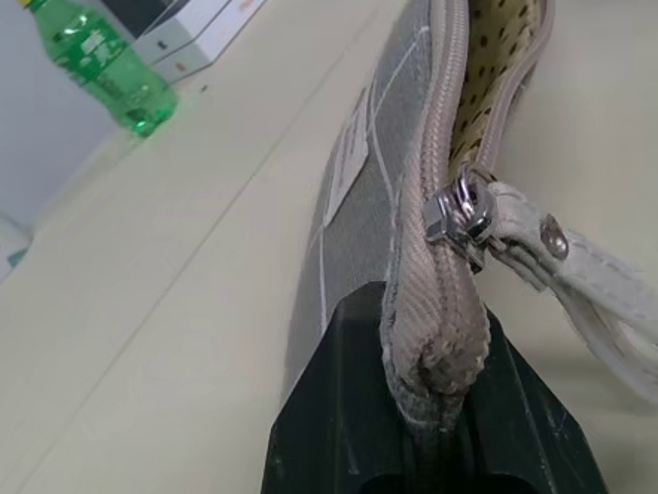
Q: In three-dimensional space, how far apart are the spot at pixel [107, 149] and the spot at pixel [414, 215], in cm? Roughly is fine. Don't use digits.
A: Fifty-nine centimetres.
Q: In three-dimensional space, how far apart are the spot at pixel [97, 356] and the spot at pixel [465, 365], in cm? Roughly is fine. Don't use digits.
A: Twenty-seven centimetres.
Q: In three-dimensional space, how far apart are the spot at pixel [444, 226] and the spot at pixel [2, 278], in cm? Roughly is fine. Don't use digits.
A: Fifty-four centimetres.
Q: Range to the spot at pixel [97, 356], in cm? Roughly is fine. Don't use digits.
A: Thirty centimetres.
